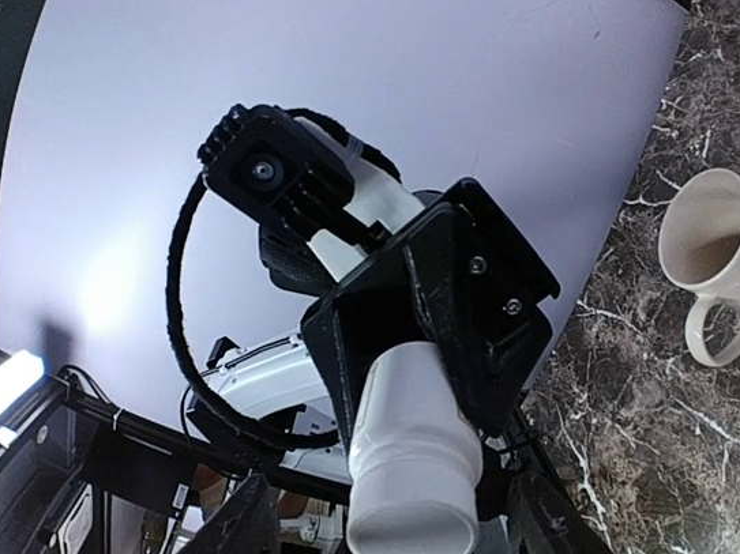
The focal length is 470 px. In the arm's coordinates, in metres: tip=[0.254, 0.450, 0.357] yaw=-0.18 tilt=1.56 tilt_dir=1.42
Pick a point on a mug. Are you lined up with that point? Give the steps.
Mug: at (739, 252)
Spot straight below the gripper: (393, 497)
Offset right in the picture: about 0.073 m
Offset up in the picture: about 0.160 m
Picture right, in the arm's axes = (cos(yaw), sin(yaw)) = (cos(-0.18), sin(-0.18)) = (0.984, -0.179)
Picture up, in the arm's axes = (-sin(yaw), cos(yaw)) = (0.179, 0.984)
Move = offset right * picture right + offset up * picture up = 0.073 * (0.984, -0.179) + 0.160 * (0.179, 0.984) = (0.100, 0.144) m
Goal = tip + move = (0.254, 0.450) + (0.100, 0.144) = (0.354, 0.594) m
Length of the move = sqrt(0.100^2 + 0.144^2) = 0.175 m
Lined up (within 0.02 m)? 0.175 >= 0.02, so no
